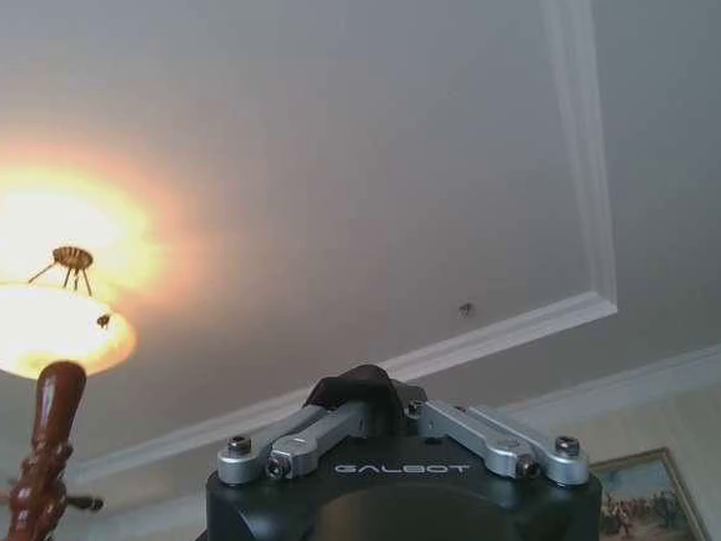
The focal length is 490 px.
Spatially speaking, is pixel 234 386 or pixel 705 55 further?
pixel 234 386

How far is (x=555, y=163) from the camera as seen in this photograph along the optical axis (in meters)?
1.880

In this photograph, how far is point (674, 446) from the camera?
9.728 feet

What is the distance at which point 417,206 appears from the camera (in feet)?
6.470

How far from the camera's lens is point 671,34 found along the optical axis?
140.0cm

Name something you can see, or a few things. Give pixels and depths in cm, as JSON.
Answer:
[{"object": "lit ceiling lamp", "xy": [41, 317], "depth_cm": 155.8}]

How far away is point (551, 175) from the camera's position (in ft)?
6.335

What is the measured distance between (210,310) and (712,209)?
226.1cm

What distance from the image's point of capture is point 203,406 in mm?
3169

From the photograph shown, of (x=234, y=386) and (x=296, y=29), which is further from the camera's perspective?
(x=234, y=386)

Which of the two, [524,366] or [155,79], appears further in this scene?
[524,366]

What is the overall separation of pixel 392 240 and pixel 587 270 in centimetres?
108.2

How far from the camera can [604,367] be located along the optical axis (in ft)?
10.352

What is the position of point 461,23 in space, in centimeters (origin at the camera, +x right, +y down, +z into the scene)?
(28.8, -70.7, 140.8)

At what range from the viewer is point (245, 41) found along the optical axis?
1366mm

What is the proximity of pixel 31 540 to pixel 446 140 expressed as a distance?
155.4 centimetres

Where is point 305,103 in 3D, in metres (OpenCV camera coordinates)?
(-0.173, -0.524, 1.545)

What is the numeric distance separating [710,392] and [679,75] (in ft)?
7.805
